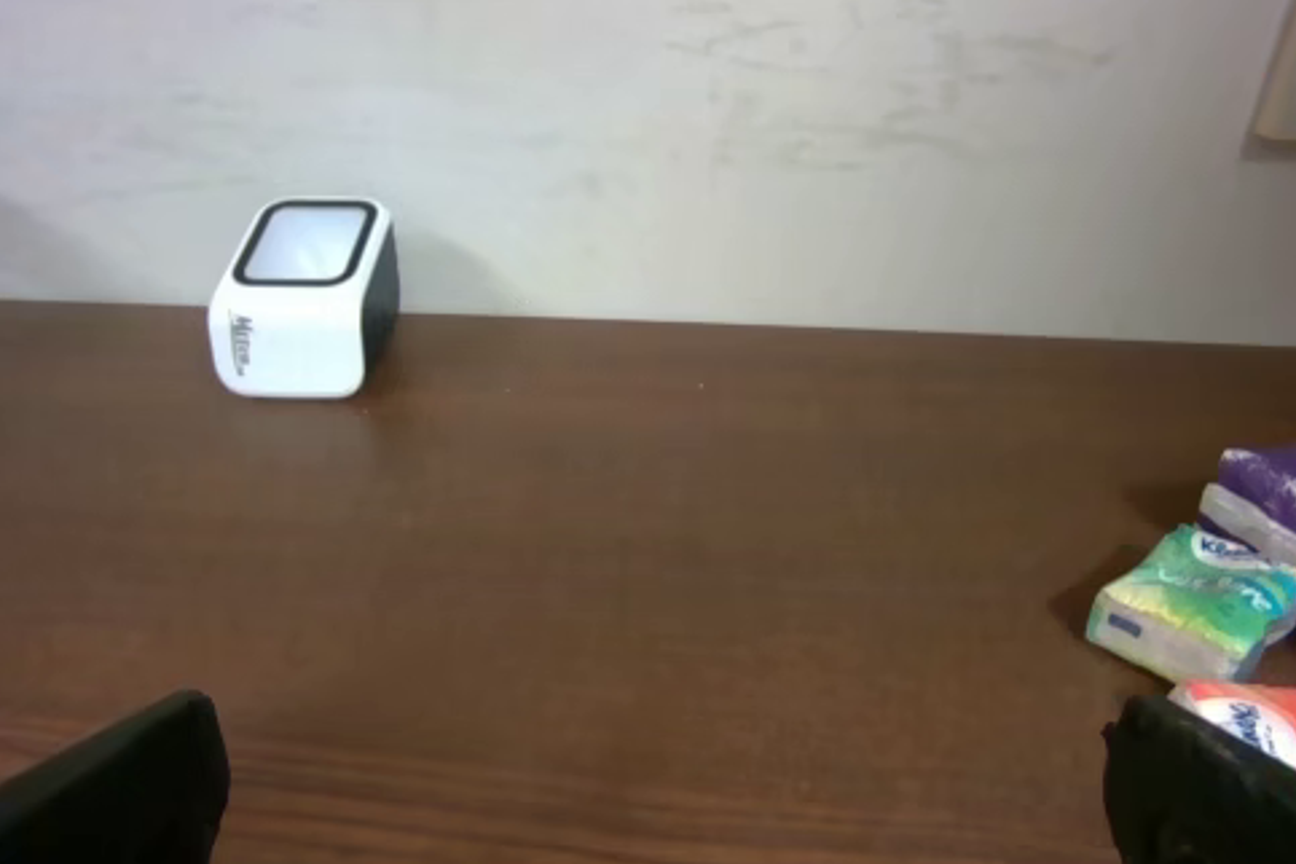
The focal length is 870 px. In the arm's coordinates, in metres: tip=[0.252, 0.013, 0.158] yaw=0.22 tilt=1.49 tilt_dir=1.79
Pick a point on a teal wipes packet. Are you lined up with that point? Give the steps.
Teal wipes packet: at (1200, 610)
Where the gripper would land if lowered vertically: below the picture
Gap right in the picture ≈ 0.200 m
Gap up in the picture ≈ 0.181 m
Picture right, in the arm's axes = (cos(yaw), sin(yaw)) = (cos(0.22), sin(0.22)) = (0.976, 0.218)
Picture up, in the arm's axes = (-sin(yaw), cos(yaw)) = (-0.218, 0.976)
Move = gap right * picture right + gap up * picture up = 0.200 * (0.976, 0.218) + 0.181 * (-0.218, 0.976) = (0.156, 0.220) m
New position = tip + move = (0.252, 0.013) + (0.156, 0.220) = (0.408, 0.233) m
Distance to move = sqrt(0.156^2 + 0.220^2) = 0.270 m
Lined up (within 0.02 m)? 0.270 >= 0.02, so no
